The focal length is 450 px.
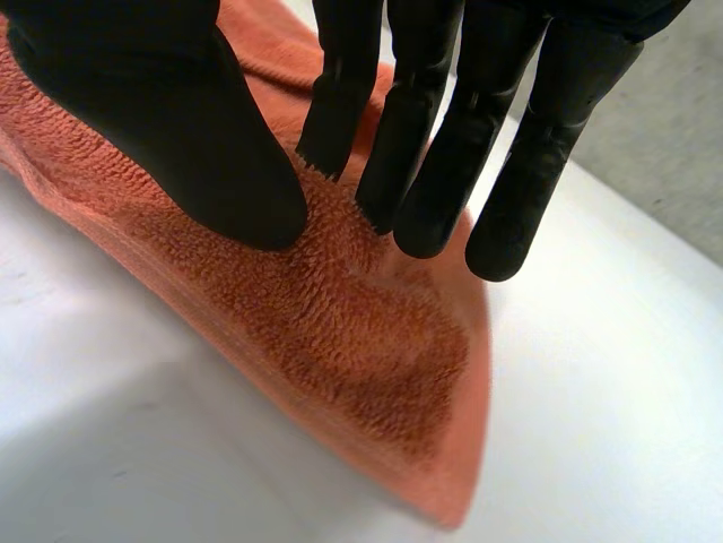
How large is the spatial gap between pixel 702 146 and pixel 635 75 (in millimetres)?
103

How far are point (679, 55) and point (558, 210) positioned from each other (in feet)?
0.82

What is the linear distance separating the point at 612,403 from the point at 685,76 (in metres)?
0.41

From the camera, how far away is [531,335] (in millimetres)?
224

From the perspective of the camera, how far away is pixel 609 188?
517 millimetres

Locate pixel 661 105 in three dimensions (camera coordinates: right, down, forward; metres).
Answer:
(0.326, -0.174, 0.473)

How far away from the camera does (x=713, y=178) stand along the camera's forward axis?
46.8 cm

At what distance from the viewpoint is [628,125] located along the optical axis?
1.623 feet

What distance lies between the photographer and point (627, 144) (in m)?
0.50

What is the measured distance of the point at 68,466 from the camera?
0.353 ft

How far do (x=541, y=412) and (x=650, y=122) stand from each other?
434 mm

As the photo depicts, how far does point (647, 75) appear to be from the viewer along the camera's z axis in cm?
47.2

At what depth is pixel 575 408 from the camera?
0.680ft

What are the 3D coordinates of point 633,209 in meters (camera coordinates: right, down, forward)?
(0.310, -0.065, 0.496)

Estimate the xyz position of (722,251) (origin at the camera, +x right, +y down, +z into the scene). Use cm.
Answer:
(39.7, -1.8, 48.0)

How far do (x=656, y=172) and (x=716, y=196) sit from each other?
0.06 meters

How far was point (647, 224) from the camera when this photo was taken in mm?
481
